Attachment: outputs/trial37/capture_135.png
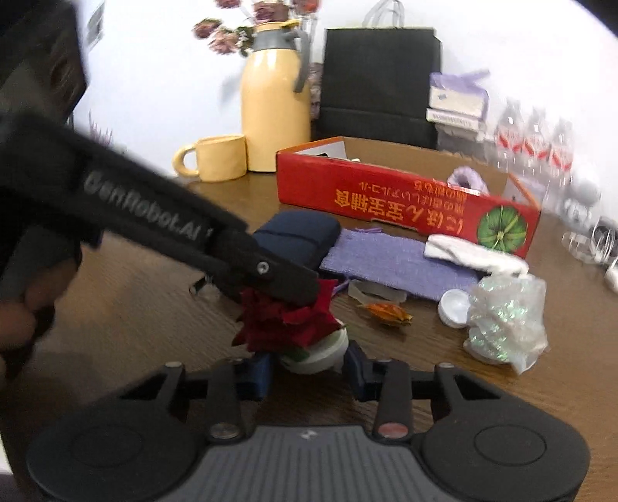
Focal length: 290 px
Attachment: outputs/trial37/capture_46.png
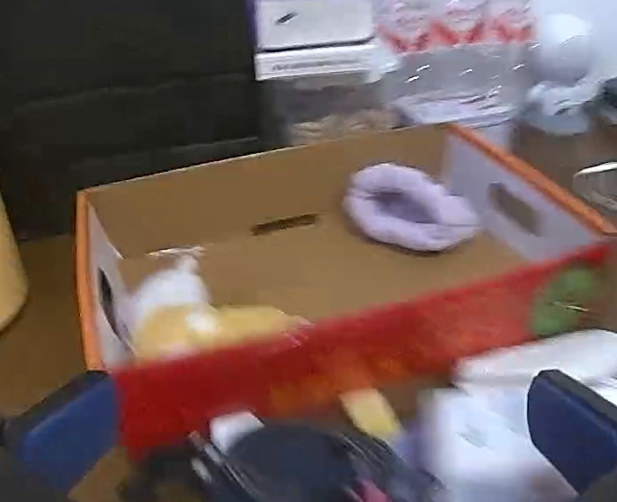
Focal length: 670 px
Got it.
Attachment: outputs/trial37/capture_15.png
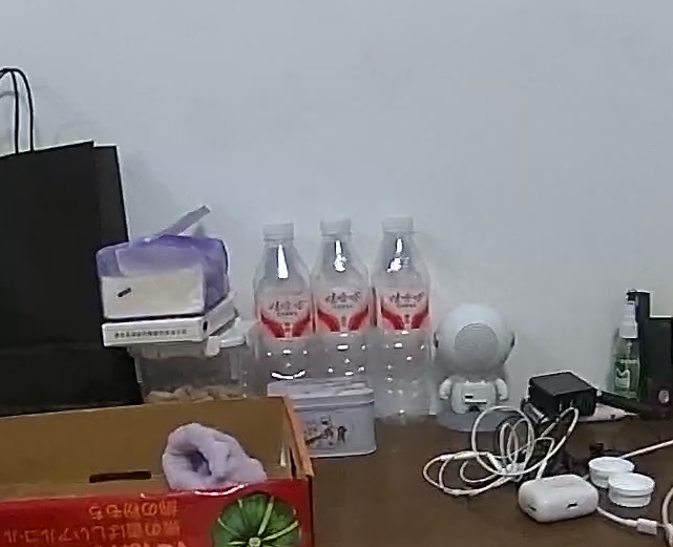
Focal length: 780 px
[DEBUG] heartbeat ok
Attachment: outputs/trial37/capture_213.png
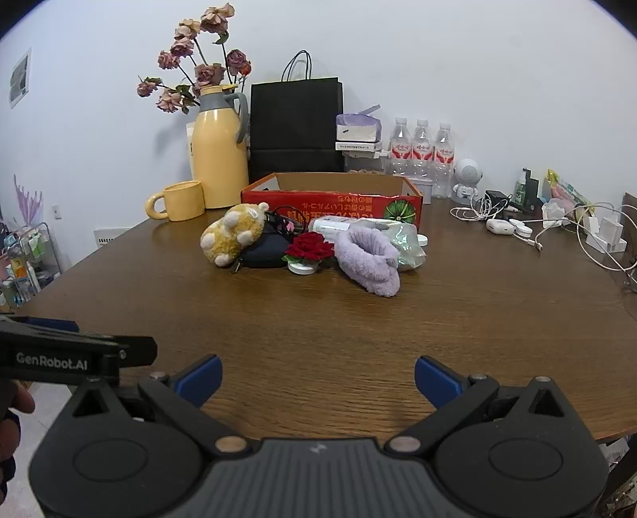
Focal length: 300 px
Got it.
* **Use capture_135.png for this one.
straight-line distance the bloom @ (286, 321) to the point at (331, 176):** 241 mm
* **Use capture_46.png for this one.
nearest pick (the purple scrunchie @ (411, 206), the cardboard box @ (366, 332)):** the cardboard box
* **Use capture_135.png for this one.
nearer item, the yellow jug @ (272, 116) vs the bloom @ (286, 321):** the bloom
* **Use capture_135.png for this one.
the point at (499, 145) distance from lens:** 437 mm
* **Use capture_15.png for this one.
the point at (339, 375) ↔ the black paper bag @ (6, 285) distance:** 352 mm
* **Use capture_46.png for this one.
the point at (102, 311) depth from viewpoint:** 393 mm
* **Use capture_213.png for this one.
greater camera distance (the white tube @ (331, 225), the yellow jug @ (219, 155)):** the yellow jug
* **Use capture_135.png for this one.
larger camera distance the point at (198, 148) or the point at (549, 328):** the point at (198, 148)
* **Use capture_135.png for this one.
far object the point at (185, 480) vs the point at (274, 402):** the point at (274, 402)
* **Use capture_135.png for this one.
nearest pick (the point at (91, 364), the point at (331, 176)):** the point at (91, 364)
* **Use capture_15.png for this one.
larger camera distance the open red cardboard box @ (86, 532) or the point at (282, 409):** the point at (282, 409)
